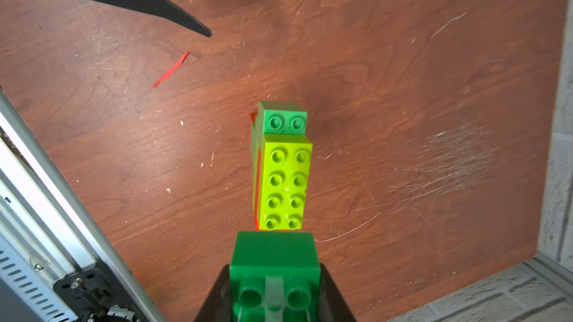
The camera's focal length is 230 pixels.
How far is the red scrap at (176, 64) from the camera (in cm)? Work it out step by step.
Physical size ~ 5.6 cm
Opposite edges: (154, 87), (189, 52)
Size in the image = sqrt((189 - 154)**2 + (87 - 52)**2) = 49 px
Distance = focal length * physical size / size in the image = 230 * 5.6 / 49 = 26.3 cm
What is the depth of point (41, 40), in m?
0.238
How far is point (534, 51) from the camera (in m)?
0.343
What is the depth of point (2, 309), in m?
0.324
